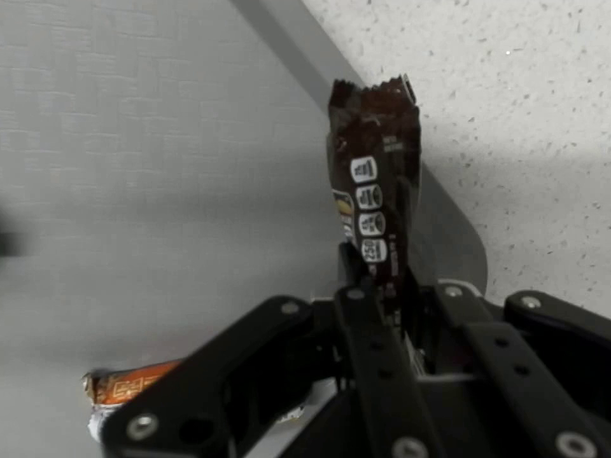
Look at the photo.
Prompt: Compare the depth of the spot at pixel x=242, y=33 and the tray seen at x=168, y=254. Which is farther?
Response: tray seen at x=168, y=254

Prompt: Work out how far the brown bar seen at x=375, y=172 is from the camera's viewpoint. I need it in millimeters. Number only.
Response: 134

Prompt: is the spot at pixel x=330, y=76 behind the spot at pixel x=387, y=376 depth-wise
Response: yes

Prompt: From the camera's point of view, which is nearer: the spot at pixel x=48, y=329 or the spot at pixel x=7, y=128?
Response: spot at pixel x=7, y=128

